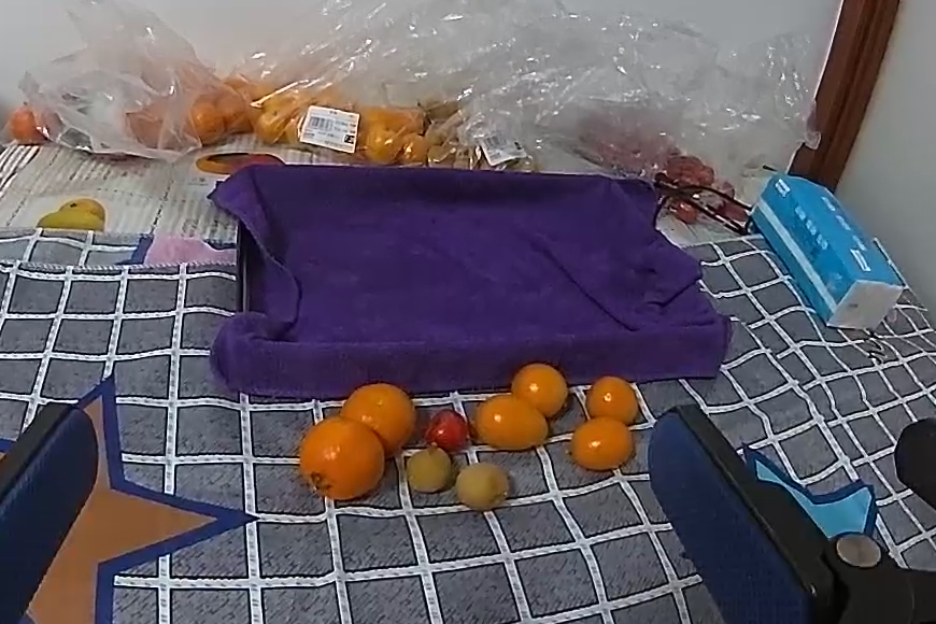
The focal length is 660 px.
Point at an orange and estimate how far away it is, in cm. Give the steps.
Location: (341, 456)
Endpoints: (302, 440), (380, 479)
Size in the image = √((380 − 302)² + (479 − 440)²) = 87 px
Physical size ≈ 4.4 cm
Depth = focal length × physical size ÷ size in the image = 660 × 4.4 ÷ 87 = 33.4 cm
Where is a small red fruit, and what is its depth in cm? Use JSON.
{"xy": [449, 426], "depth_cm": 35.1}
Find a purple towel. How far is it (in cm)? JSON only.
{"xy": [413, 277], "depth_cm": 47.8}
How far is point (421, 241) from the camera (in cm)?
51.7
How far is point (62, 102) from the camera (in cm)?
53.0
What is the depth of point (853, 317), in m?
0.465
